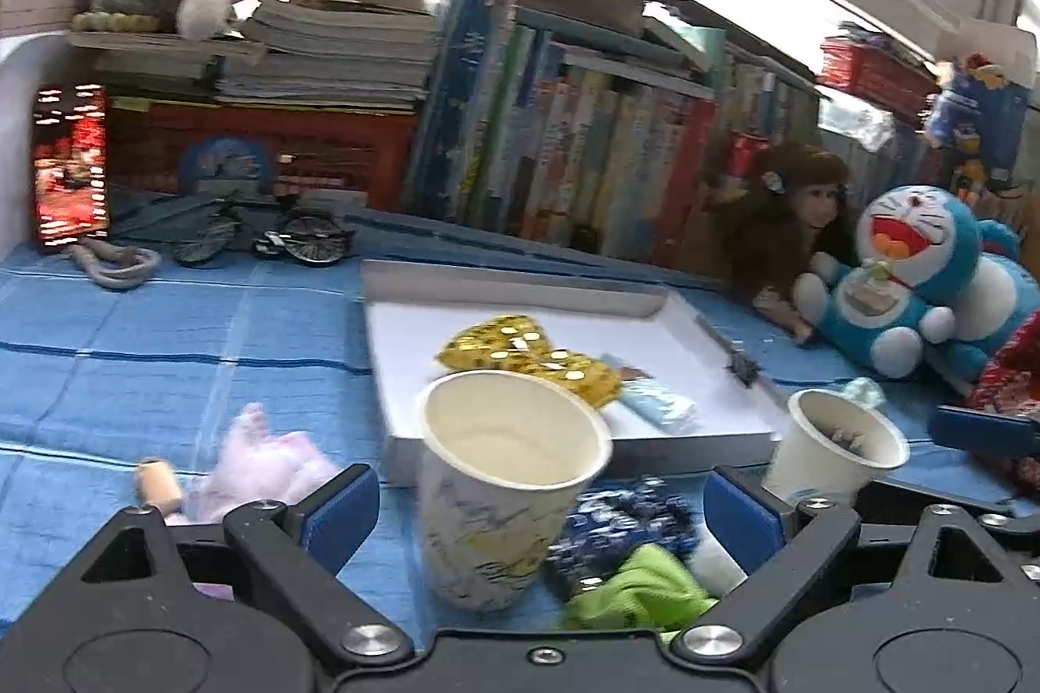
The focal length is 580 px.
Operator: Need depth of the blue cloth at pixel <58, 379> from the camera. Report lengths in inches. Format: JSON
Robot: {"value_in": 10.7}
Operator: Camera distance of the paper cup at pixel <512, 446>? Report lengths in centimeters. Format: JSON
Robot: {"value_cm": 26.1}
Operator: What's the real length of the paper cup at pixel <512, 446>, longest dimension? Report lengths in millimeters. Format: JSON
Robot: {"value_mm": 100}
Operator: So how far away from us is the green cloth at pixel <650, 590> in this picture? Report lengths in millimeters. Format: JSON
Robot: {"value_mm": 210}
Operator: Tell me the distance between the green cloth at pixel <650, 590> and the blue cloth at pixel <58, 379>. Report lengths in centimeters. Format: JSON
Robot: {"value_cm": 36.4}
